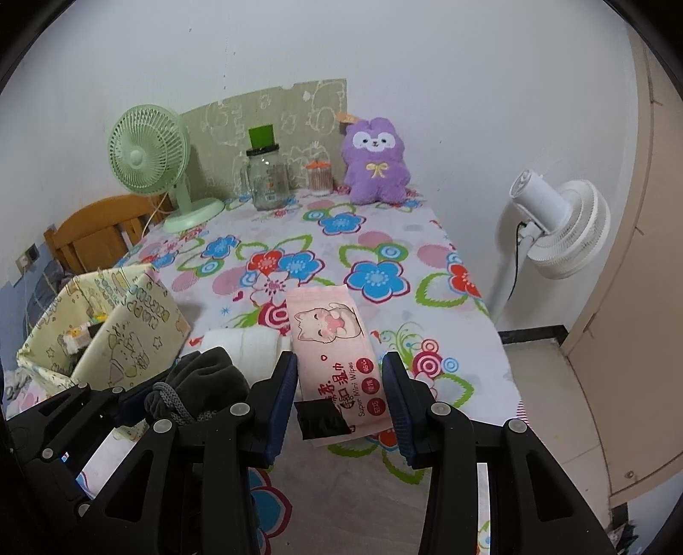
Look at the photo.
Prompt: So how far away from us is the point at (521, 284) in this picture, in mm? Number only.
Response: 817

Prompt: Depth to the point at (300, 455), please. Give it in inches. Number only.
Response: 6.6

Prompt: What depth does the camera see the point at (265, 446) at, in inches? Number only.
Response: 2.6

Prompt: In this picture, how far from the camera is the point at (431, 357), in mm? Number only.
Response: 228

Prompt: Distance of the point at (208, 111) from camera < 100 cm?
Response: yep

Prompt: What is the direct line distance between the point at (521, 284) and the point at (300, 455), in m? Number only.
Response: 0.977

